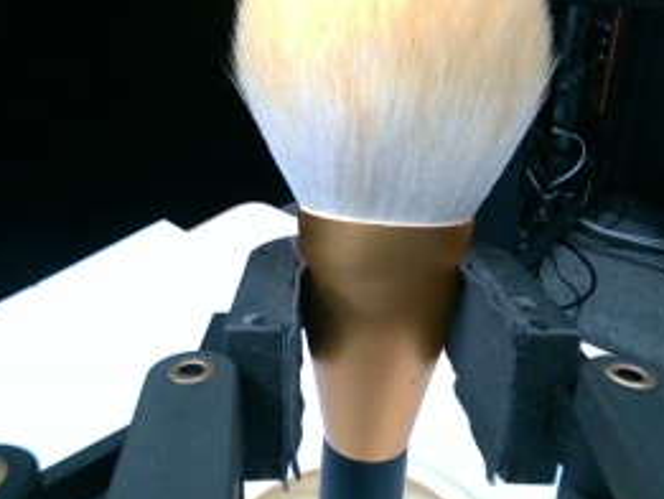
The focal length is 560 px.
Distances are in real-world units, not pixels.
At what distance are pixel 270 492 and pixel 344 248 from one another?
12.1cm

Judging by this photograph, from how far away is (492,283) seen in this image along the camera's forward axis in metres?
0.084

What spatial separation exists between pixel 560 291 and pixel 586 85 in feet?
1.771

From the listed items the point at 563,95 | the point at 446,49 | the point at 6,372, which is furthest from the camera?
the point at 563,95

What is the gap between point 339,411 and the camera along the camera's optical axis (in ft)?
0.322

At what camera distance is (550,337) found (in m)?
0.070

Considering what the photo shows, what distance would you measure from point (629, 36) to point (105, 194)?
1.275 m

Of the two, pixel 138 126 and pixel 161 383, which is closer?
pixel 161 383

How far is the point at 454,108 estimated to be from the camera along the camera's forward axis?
0.210ft

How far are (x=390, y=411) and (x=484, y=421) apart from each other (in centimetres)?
1.9

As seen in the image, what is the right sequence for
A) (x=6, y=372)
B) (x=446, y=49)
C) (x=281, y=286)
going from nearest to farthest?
(x=446, y=49)
(x=281, y=286)
(x=6, y=372)

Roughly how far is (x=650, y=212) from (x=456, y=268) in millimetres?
1580

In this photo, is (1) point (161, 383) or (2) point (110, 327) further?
(2) point (110, 327)

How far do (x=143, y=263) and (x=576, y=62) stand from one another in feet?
4.260

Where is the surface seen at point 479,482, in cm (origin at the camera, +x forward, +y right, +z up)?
(26.8, 7.1, -11.2)

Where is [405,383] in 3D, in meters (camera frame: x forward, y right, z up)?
(0.095, 0.013, -0.023)

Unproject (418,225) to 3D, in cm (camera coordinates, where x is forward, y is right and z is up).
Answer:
(7.4, 1.1, 0.3)

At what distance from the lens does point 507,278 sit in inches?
3.40

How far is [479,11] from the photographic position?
6.0 cm

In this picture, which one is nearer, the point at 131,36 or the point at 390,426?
the point at 390,426

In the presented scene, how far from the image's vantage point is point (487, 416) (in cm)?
8.1

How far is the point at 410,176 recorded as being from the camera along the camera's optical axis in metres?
0.068

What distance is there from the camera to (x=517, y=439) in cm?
7.5
